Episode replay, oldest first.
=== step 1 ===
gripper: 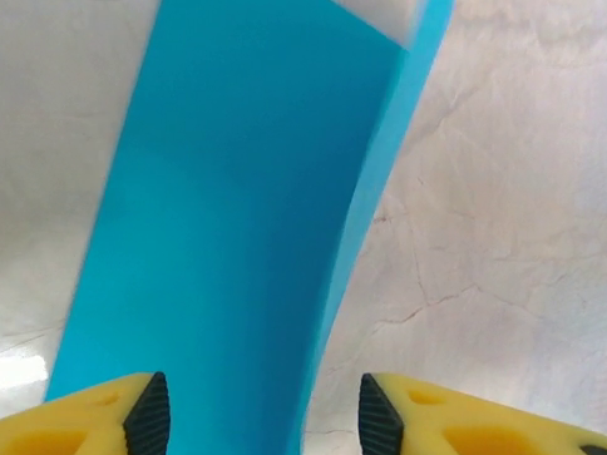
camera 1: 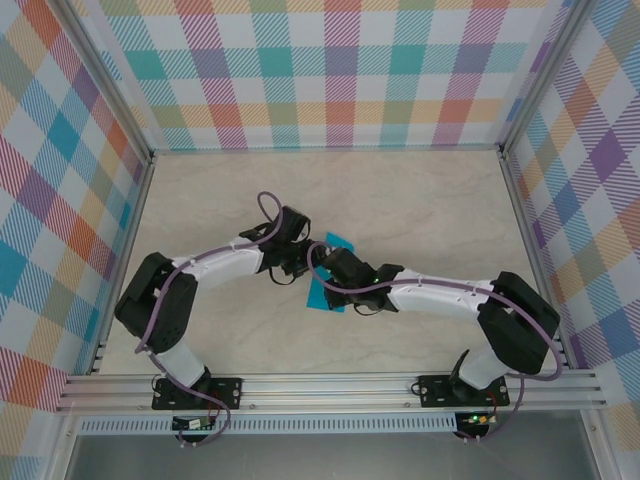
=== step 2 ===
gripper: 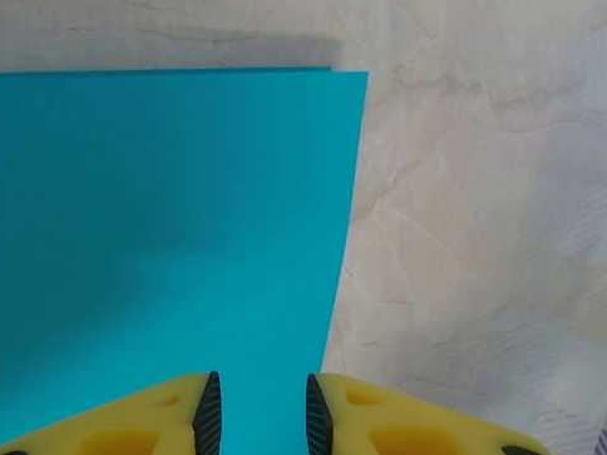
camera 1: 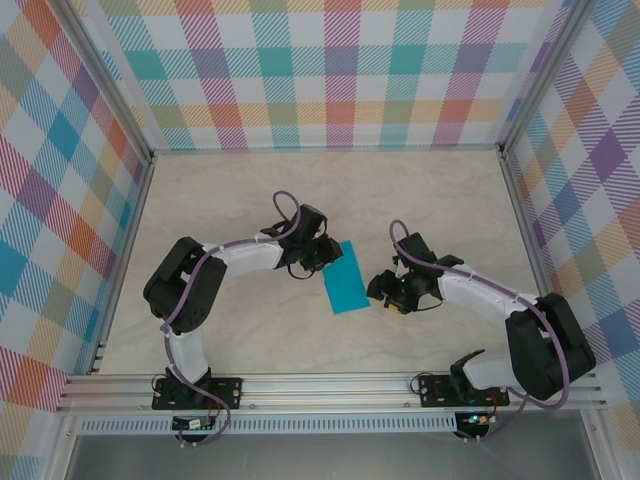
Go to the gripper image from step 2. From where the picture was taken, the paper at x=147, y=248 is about 0.11 m away.
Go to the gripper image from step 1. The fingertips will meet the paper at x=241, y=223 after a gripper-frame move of 0.01 m left, 0.00 m up and 0.07 m forward.
